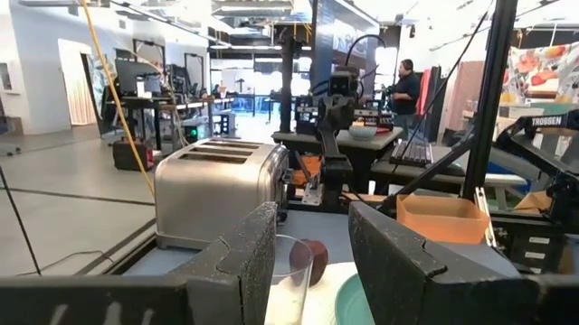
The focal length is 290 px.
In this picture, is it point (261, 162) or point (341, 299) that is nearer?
point (341, 299)

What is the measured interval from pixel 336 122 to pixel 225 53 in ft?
16.798

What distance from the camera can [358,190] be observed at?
125.9 cm

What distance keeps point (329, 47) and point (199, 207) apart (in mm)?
838

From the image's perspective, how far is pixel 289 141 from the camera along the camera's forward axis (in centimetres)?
132.6

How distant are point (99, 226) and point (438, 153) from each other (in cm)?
296.6

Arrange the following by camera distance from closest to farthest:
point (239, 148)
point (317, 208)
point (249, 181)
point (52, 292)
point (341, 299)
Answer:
point (52, 292)
point (341, 299)
point (249, 181)
point (239, 148)
point (317, 208)

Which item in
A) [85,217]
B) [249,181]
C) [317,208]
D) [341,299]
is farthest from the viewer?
[85,217]

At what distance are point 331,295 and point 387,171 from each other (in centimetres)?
79.1

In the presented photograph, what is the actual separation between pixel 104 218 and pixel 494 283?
3510mm

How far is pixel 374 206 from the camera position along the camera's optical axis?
0.912 meters

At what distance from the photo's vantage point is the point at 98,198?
3406 mm

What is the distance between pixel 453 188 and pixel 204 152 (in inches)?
37.28

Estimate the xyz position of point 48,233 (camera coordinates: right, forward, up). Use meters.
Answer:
(-2.195, 2.612, -0.608)

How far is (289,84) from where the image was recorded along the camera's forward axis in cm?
128.4

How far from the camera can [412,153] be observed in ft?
4.393

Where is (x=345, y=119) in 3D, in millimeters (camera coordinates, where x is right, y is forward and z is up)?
(114, 630, 100)

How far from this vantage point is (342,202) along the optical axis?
90.2 cm

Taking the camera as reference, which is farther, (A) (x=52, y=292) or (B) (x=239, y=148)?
(B) (x=239, y=148)

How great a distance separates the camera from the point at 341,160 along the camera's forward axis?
86.4 cm

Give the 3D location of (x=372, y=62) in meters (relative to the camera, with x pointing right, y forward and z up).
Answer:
(0.435, 1.579, 0.560)

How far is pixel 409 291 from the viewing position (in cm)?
6.6

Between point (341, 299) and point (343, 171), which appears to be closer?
point (341, 299)
